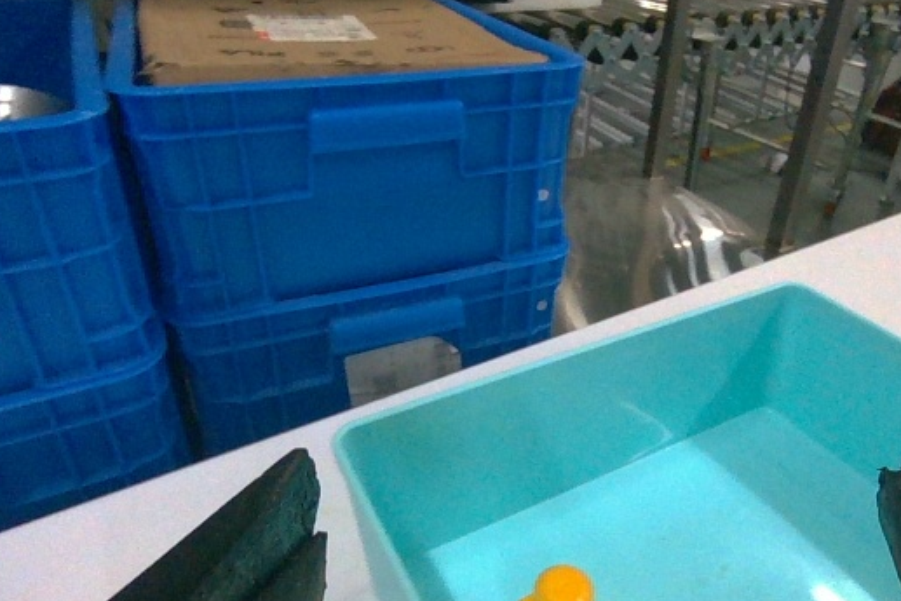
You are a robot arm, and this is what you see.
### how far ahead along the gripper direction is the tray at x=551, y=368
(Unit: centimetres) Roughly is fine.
23 centimetres

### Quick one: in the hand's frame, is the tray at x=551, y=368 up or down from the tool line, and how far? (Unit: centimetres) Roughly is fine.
down by 15 centimetres

